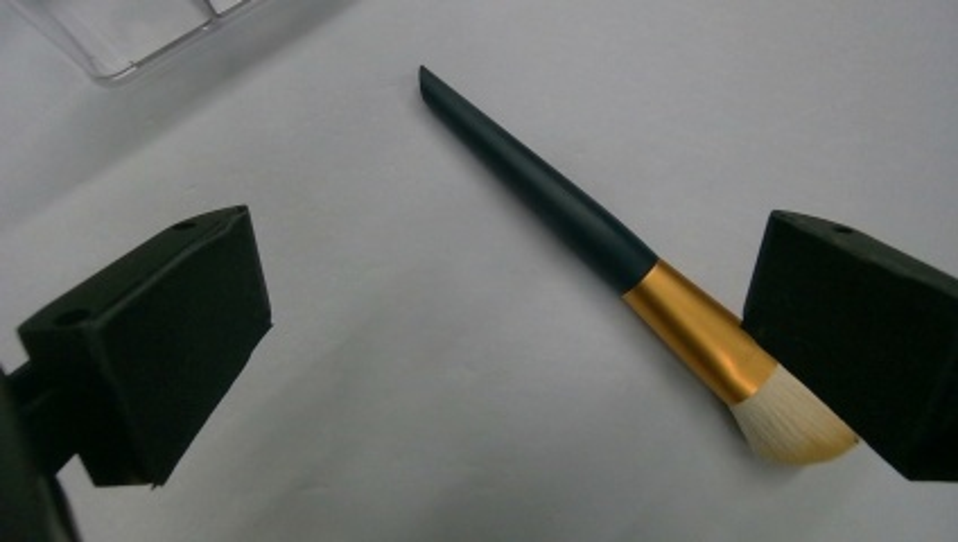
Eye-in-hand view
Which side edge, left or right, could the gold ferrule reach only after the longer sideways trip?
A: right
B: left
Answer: B
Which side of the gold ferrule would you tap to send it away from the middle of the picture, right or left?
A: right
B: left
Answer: B
